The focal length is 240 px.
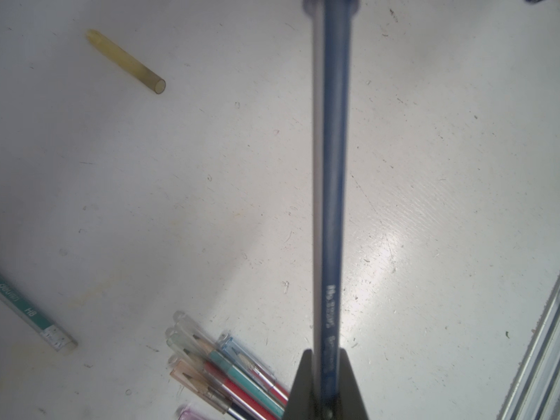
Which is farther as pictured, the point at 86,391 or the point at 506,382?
the point at 506,382

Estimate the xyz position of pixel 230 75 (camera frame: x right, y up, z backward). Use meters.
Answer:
(-0.034, 0.093, -0.189)

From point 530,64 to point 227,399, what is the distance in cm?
40.1

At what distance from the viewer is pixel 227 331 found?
17.7cm

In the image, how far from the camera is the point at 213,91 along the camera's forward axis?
0.613 ft

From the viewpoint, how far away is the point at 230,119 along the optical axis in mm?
186

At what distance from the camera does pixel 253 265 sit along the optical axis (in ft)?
0.593

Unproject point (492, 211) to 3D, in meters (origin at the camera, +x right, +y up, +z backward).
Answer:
(0.205, 0.000, -0.201)

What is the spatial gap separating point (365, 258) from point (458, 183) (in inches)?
4.45

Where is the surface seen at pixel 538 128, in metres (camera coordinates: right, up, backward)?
(0.265, 0.080, -0.212)

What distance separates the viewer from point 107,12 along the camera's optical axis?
18.5cm

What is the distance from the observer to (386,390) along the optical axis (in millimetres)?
182

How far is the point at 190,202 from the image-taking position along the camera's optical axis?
0.180m

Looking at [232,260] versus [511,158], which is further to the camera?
[511,158]

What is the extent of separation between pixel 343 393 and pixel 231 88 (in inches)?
7.49

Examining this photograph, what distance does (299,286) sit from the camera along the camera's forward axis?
18.2 cm

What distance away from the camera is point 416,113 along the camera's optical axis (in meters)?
0.200

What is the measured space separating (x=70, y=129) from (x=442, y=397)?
0.350 meters

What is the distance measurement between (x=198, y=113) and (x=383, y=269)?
0.184m

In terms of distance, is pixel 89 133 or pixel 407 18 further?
pixel 407 18

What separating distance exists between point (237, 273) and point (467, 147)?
23.2 centimetres
